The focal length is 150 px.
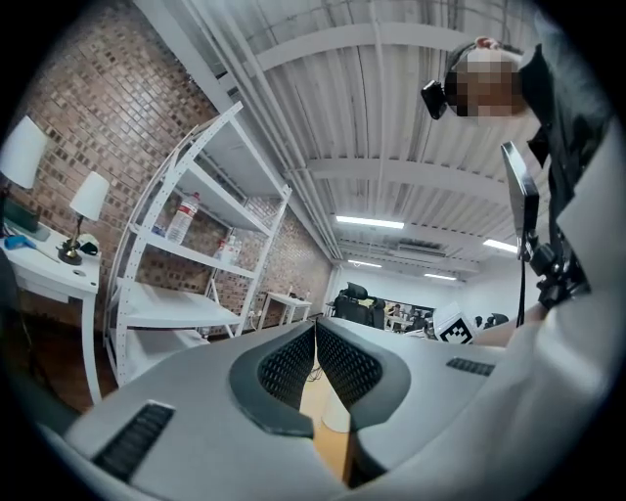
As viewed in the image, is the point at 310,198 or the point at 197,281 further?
the point at 310,198

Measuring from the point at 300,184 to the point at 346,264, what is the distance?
3.20 meters

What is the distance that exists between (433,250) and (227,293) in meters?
4.44

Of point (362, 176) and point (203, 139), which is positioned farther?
point (362, 176)

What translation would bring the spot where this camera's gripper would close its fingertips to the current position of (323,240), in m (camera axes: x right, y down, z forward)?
(0.234, -0.343, 4.020)

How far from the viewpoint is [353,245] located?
4.41 meters

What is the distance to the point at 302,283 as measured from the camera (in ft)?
11.56

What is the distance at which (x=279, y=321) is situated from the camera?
107.75 inches

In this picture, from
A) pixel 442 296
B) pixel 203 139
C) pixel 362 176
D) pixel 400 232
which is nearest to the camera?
pixel 203 139

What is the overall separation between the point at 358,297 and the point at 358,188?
1.79 metres

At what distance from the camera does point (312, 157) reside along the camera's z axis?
1.99m

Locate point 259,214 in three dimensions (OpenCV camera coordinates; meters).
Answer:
(-0.734, -0.478, 1.874)

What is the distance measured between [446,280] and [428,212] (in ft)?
9.33

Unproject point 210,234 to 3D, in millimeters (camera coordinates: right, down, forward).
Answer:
(-1037, -161, 1293)

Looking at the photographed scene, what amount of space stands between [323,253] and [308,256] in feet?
3.46

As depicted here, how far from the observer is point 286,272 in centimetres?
275.7

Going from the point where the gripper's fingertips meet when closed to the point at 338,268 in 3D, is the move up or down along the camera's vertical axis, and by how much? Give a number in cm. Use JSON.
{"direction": "down", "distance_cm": 53.5}

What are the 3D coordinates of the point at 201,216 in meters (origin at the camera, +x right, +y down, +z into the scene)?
(-1.058, -0.317, 1.173)

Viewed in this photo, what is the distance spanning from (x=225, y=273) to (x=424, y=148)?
273.9 cm

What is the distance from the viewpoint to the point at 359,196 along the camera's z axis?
8.276ft

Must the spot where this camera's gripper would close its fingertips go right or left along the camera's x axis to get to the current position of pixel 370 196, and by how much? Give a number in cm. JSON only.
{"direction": "right", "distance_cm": 96.3}

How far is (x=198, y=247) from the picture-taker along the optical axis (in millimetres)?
1189

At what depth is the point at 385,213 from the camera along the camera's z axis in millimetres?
2740

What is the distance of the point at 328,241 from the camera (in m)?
3.97

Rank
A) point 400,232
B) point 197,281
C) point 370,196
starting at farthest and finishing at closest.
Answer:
point 400,232 → point 370,196 → point 197,281

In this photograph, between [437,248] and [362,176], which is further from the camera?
[437,248]

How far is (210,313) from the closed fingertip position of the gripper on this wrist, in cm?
122.5
